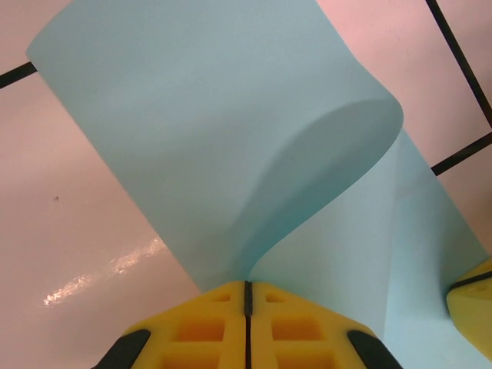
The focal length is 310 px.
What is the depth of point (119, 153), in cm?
10.4
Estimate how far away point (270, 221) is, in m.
0.108
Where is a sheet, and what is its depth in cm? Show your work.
Position in the image: (231, 138)
Edges: (179, 261), (396, 100)
Span in pixels = √((396 − 179)² + (261 − 100)²) = 270 px
Actual span ≈ 9.9 cm
Depth = focal length × actual span ÷ span in pixels = 310 × 9.9 ÷ 270 = 11.4 cm
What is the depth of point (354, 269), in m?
0.111
